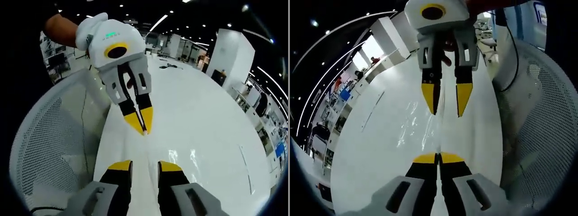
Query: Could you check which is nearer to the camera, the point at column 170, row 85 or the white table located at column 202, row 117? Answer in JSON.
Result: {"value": "white table located at column 202, row 117"}
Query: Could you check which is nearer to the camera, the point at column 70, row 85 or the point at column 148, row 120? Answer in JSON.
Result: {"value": "point at column 148, row 120"}
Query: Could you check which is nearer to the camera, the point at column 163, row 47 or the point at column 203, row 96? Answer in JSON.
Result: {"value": "point at column 203, row 96"}
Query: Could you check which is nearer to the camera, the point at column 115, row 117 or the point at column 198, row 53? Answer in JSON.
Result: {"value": "point at column 115, row 117"}
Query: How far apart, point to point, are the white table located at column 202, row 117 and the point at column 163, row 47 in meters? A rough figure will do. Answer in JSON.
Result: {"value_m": 5.49}
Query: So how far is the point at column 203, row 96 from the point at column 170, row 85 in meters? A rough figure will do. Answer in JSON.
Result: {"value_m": 0.24}
